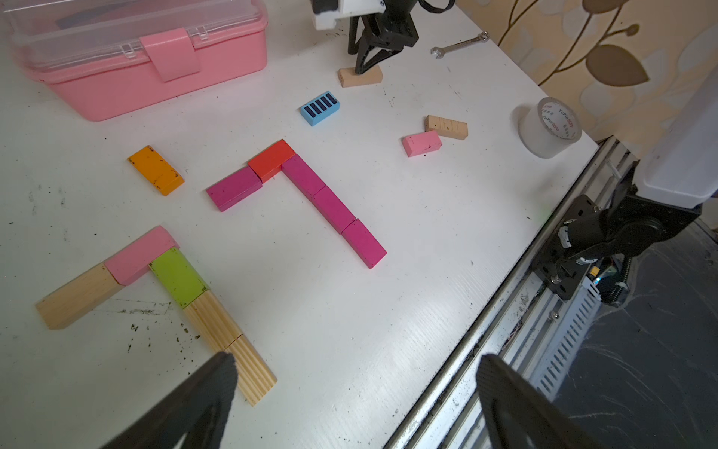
Compute the depth of the wrench near [460, 43] in camera coordinates. A rough figure will do.
Answer: 52 centimeters
Now find how far the wrench near [460, 43] is from the spot at pixel [362, 73]. A rough figure will do.
Answer: 25 centimeters
Estimate depth: the spot at pixel [593, 347]. A rough figure will do.
Answer: 36 centimeters
Find the distance between the spot at pixel [92, 368] and the spot at pixel [593, 347]. A rough figure will do.
Answer: 60 centimeters
Can you tell me which is farther away, the spot at pixel [283, 282] or the spot at pixel [362, 73]?
Answer: the spot at pixel [362, 73]
Determine whether the spot at pixel [561, 118] is positioned farther from the camera than the spot at pixel [92, 368].
Answer: yes
So how far away from us is the spot at pixel [285, 126] in this picture? A rough figure will do.
Answer: 37 centimeters
How far into the scene is the spot at pixel [97, 222], counting from the camera? A rough figure will do.
Answer: 28 centimeters
